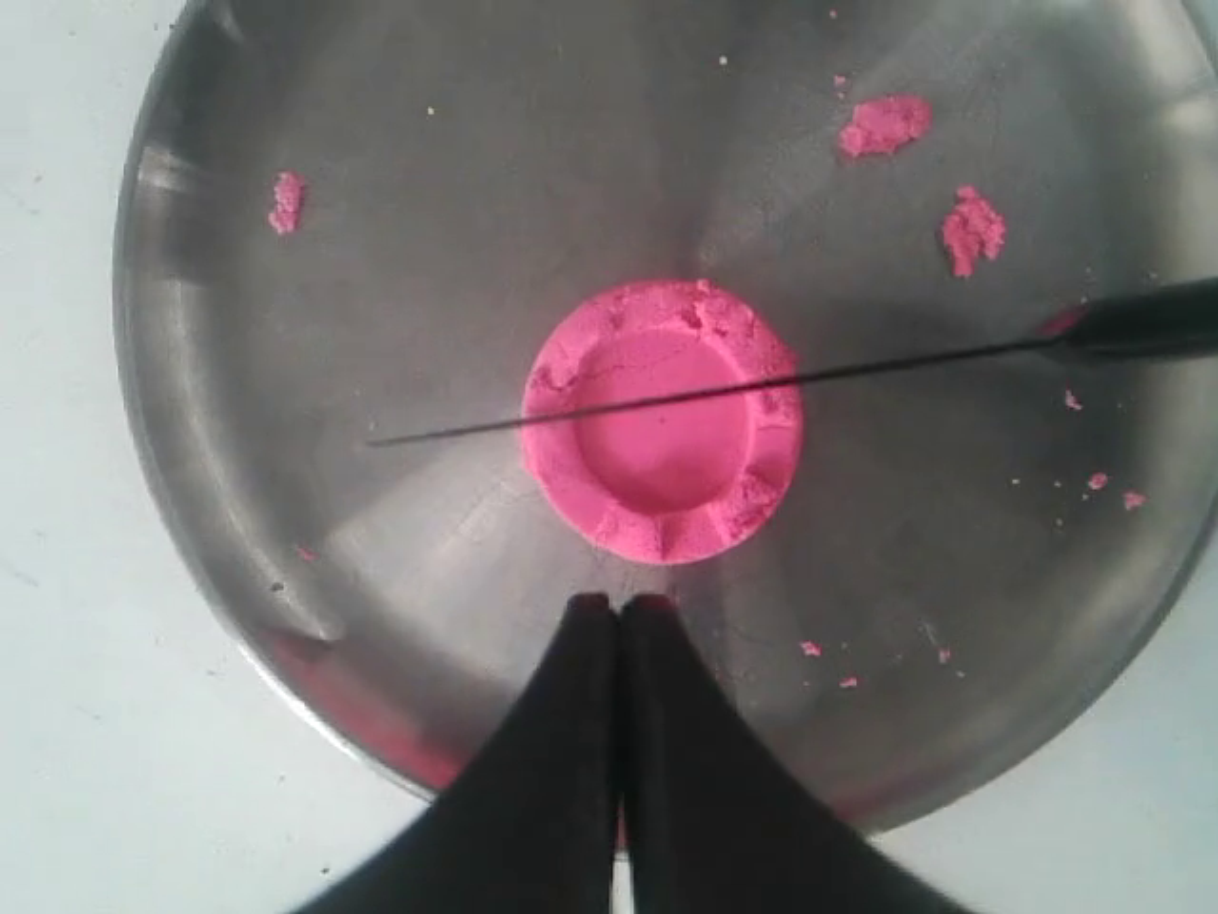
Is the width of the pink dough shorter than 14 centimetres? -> Yes
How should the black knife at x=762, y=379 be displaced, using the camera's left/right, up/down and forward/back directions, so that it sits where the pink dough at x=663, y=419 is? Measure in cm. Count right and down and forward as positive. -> [-2, +1, +0]
